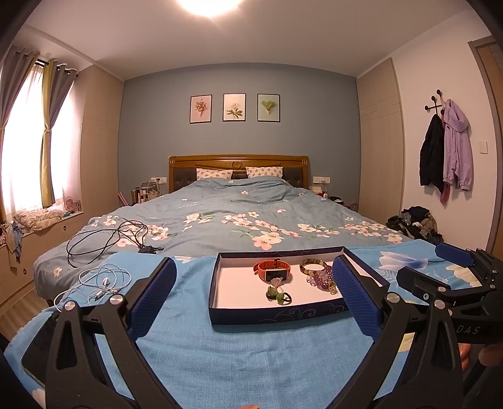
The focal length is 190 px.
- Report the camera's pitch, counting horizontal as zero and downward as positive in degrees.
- Around 10 deg
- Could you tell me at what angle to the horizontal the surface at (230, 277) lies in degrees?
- Around 2 deg
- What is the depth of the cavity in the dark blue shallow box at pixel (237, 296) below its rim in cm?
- Around 2.8 cm
